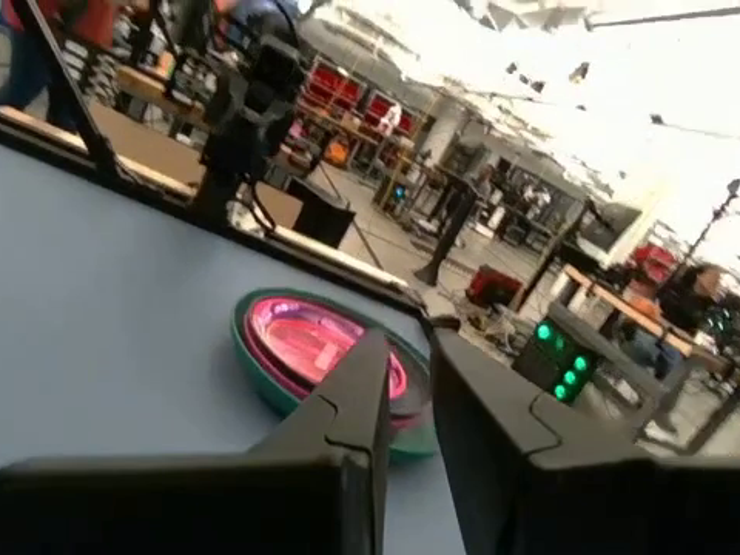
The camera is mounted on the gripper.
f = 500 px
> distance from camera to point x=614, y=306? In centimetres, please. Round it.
339 cm
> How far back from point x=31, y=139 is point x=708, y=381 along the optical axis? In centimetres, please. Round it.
258 cm
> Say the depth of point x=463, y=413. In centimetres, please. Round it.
8 cm
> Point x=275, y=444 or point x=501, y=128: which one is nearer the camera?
point x=275, y=444
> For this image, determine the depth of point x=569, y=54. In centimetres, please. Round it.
486 cm
